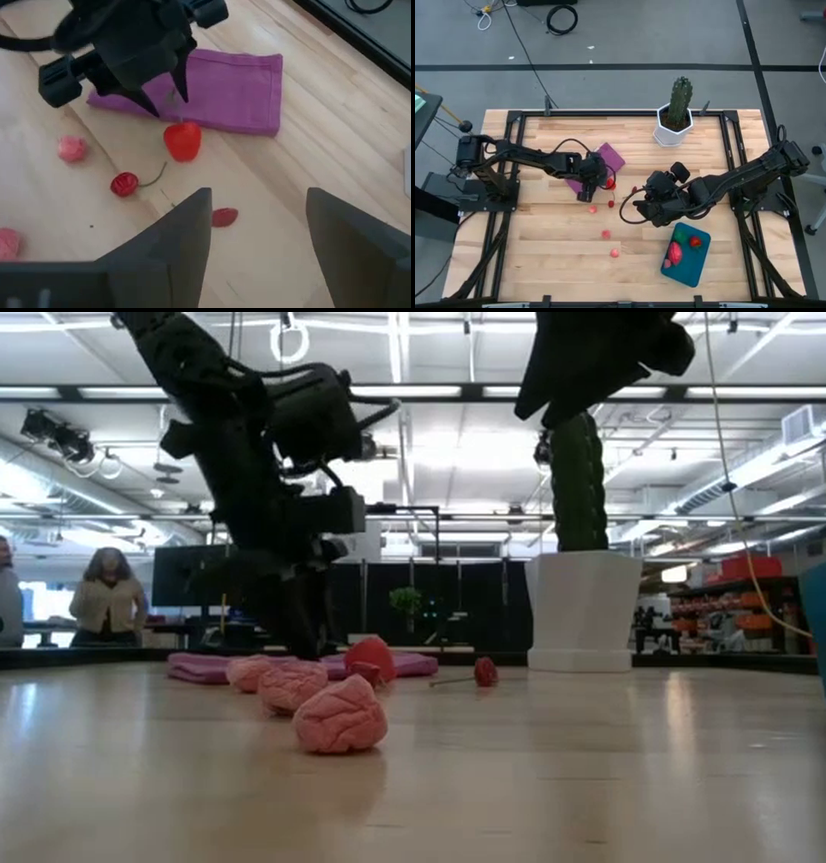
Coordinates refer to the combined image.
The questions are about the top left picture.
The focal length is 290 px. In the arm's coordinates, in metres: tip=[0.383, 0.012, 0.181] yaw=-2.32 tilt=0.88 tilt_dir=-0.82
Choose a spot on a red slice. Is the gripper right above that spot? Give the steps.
Red slice: at (224, 216)
Going straight down, the gripper lands at: (226, 266)
Gap right in the picture ≈ -0.003 m
Gap up in the picture ≈ 0.046 m
Picture right, in the arm's axes = (cos(yaw), sin(yaw)) = (cos(-2.32), sin(-2.32)) = (-0.681, -0.732)
Picture up, in the arm's axes = (-sin(yaw), cos(yaw)) = (0.732, -0.681)
Move = gap right × picture right + gap up × picture up = -0.003 × (-0.681, -0.732) + 0.046 × (0.732, -0.681) = (0.036, -0.029) m
Target = tip + move = (0.383, 0.012) + (0.036, -0.029) = (0.419, -0.017) m
Distance to move = √(0.036² + (-0.029)²) = 0.046 m
Lined up (within 0.02 m)? 0.046 ≥ 0.02, so no
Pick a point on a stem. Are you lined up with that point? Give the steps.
Stem: at (156, 179)
Going straight down, the gripper lands at: (226, 266)
Gap right in the picture ≈ -0.078 m
Gap up in the picture ≈ 0.083 m
Picture right, in the arm's axes = (cos(yaw), sin(yaw)) = (cos(-2.32), sin(-2.32)) = (-0.681, -0.732)
Picture up, in the arm's axes = (-sin(yaw), cos(yaw)) = (0.732, -0.681)
Move = gap right × picture right + gap up × picture up = -0.078 × (-0.681, -0.732) + 0.083 × (0.732, -0.681) = (0.114, 0.001) m
Target = tip + move = (0.383, 0.012) + (0.114, 0.001) = (0.497, 0.013) m
Distance to move = √(0.114² + 0.001²) = 0.114 m
Lined up (within 0.02 m)? 0.114 ≥ 0.02, so no
